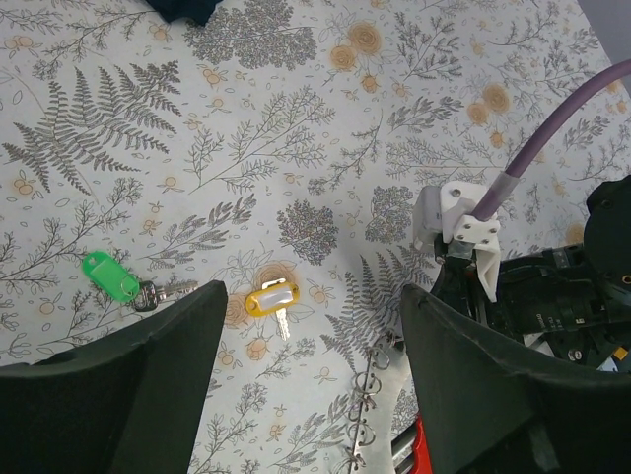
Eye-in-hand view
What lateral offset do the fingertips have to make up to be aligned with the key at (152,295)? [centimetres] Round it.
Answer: 13cm to the left to line up with the key at (152,295).
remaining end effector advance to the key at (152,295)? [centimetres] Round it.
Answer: Something like 8cm.
